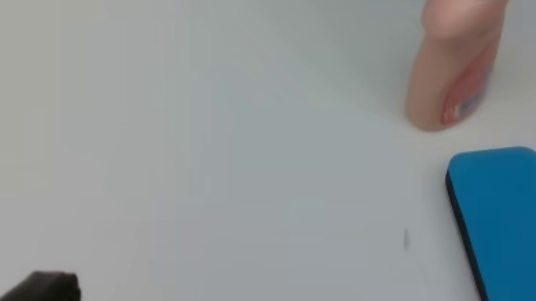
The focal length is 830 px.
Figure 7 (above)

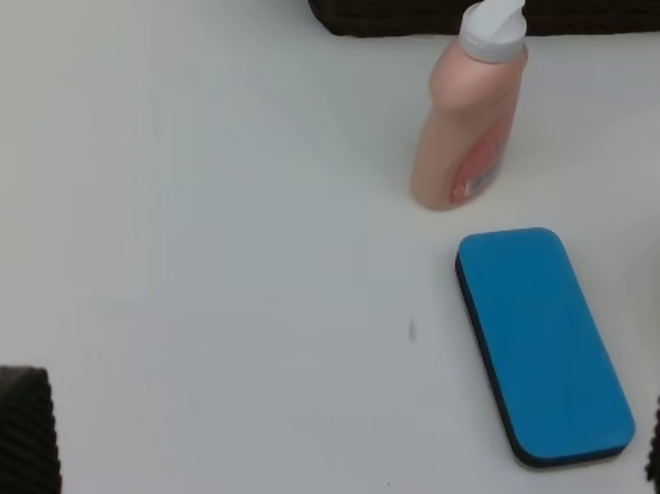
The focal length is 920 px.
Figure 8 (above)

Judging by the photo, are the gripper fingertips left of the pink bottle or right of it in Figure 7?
left
